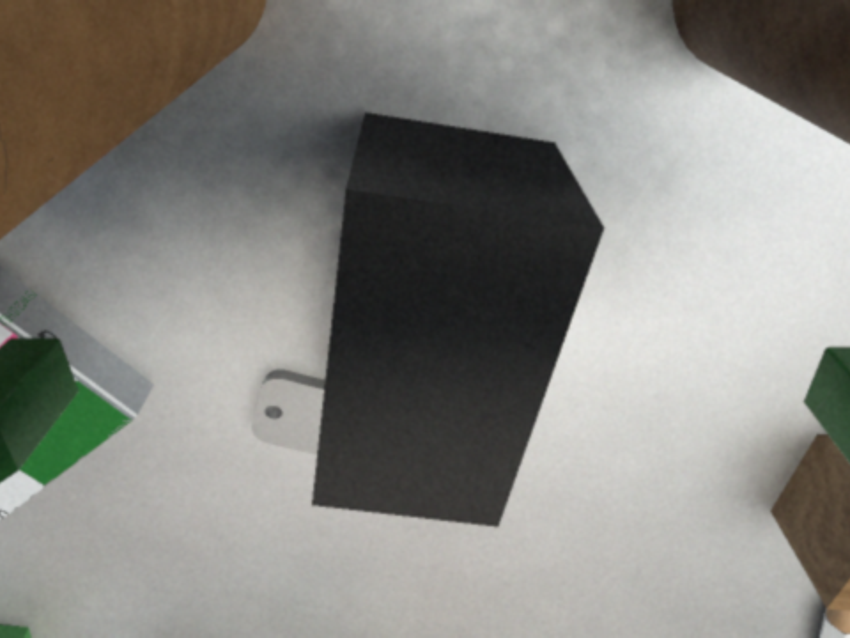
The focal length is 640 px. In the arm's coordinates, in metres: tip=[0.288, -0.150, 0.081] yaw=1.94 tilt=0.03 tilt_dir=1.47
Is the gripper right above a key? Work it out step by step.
Key: at (293, 412)
Spot straight below the gripper: (431, 364)
Gap right in the picture ≈ -0.030 m
Gap up in the picture ≈ -0.037 m
Picture right, in the arm's axes = (cos(yaw), sin(yaw)) = (cos(1.94), sin(1.94)) = (-0.361, 0.933)
Picture up, in the arm's axes = (-sin(yaw), cos(yaw)) = (-0.933, -0.361)
Move = gap right × picture right + gap up × picture up = -0.030 × (-0.361, 0.933) + (-0.037) × (-0.933, -0.361) = (0.045, -0.015) m
Target = tip + move = (0.288, -0.150) + (0.045, -0.015) = (0.333, -0.165) m
Length of the move = √(0.045² + (-0.015)²) = 0.047 m
Lined up (within 0.02 m)? 0.047 ≥ 0.02, so no
